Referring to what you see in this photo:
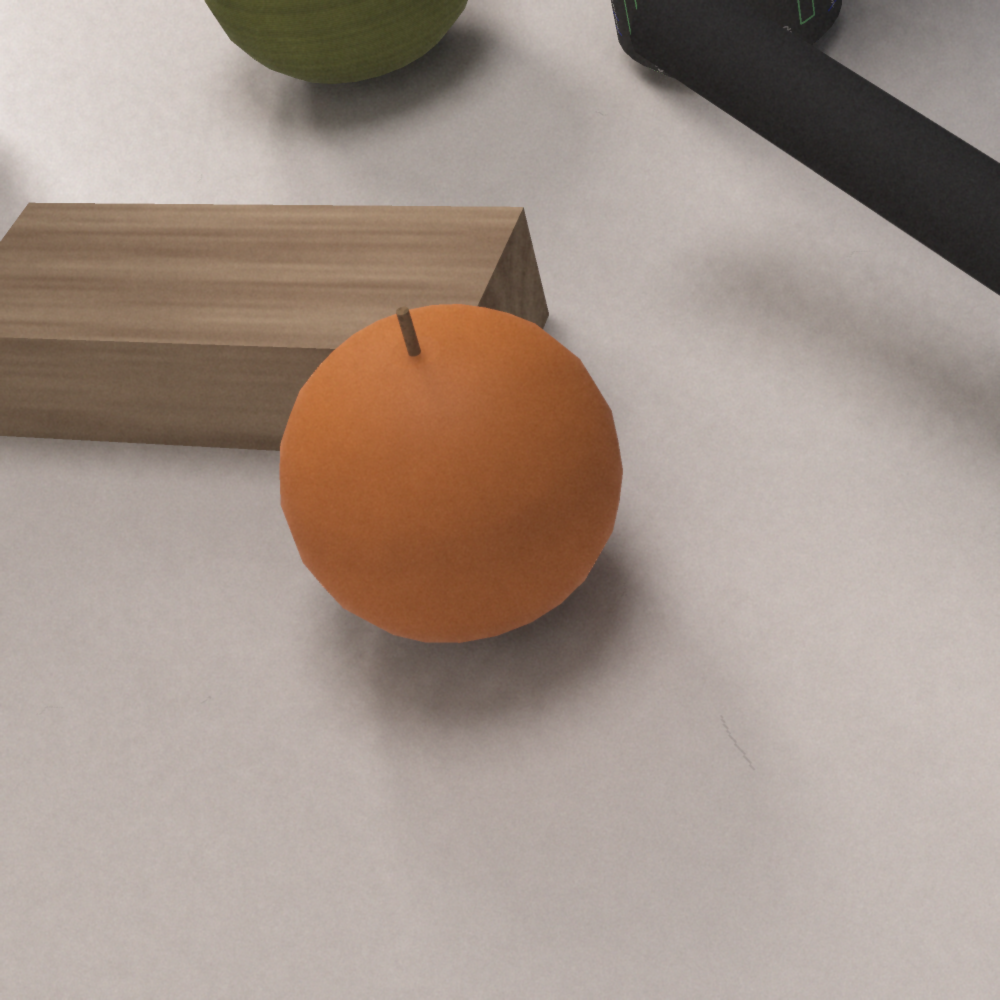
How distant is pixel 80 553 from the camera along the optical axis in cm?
47.0

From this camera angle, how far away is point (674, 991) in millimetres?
355

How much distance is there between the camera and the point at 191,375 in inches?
18.62

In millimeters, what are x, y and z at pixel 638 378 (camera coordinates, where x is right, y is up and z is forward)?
(32, 28, 475)

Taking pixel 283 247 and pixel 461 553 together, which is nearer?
pixel 461 553

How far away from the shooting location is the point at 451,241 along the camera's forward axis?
0.474 metres

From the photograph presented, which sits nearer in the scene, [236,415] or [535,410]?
[535,410]

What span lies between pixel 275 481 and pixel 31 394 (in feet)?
0.219

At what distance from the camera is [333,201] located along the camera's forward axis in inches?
21.83

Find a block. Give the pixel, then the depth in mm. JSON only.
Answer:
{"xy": [223, 307], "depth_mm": 473}

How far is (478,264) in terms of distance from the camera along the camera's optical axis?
46.5cm

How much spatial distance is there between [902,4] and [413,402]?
0.251 metres

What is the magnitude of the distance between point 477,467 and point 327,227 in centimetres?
12.6

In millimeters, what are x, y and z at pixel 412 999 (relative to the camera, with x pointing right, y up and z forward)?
(-15, -88, 364)

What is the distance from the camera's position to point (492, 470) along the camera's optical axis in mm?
383

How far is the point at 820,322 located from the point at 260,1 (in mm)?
184

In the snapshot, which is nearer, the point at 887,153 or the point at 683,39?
the point at 887,153

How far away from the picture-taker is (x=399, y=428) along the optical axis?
385 mm
